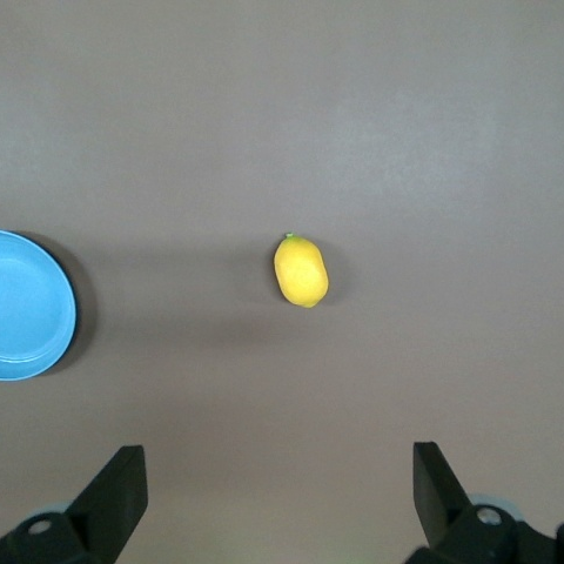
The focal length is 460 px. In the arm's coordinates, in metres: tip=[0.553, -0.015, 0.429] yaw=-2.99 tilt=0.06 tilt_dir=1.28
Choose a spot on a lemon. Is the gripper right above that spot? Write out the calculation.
Lemon: at (299, 261)
Where the gripper would land: (306, 279)
Offset right in the picture ≈ -0.009 m
Offset up in the picture ≈ 0.021 m
Picture right, in the arm's axes = (cos(yaw), sin(yaw)) = (cos(-2.99), sin(-2.99)) = (-0.989, -0.151)
Picture up, in the arm's axes = (-sin(yaw), cos(yaw)) = (0.151, -0.989)
Move = offset right × picture right + offset up × picture up = -0.009 × (-0.989, -0.151) + 0.021 × (0.151, -0.989) = (0.012, -0.019) m
Target = tip + move = (0.553, -0.015) + (0.012, -0.019) = (0.565, -0.034) m
Length of the move = √(0.012² + (-0.019)²) = 0.022 m
Lined up (within 0.02 m)? 0.022 ≥ 0.02, so no
